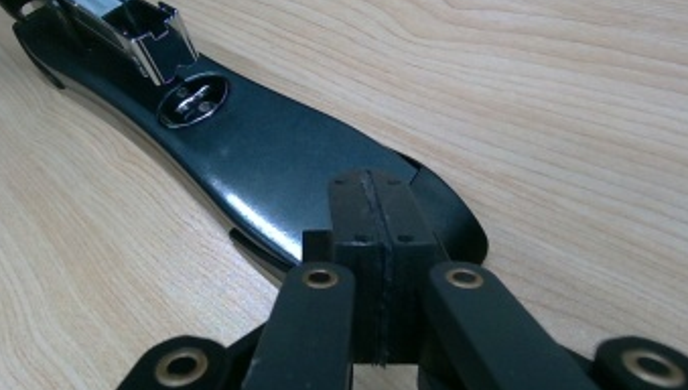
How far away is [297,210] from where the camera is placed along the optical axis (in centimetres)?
10.9

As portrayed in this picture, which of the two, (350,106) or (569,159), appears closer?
(569,159)

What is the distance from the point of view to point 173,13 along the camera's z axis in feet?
0.44

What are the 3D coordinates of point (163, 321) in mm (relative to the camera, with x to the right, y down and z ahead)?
(-52, 36, 125)

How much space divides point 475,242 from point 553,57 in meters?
0.10

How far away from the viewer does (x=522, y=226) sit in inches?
5.04

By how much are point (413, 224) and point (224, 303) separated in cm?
7.1

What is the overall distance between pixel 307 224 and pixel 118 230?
0.261 ft

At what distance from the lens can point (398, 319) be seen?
7.6cm

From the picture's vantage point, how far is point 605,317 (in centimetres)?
11.1

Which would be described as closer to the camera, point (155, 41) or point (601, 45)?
point (155, 41)

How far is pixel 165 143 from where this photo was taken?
5.80 inches

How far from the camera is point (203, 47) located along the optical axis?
0.20m

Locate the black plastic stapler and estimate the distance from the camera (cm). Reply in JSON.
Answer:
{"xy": [283, 153], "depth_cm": 12.9}

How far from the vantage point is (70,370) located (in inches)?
4.75

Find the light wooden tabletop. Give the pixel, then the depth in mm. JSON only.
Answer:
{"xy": [607, 57], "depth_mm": 162}

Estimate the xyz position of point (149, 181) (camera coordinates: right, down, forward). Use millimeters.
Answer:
(-71, -5, 157)

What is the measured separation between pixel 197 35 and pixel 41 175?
94 mm

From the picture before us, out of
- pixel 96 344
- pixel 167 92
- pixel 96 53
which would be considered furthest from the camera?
pixel 96 53
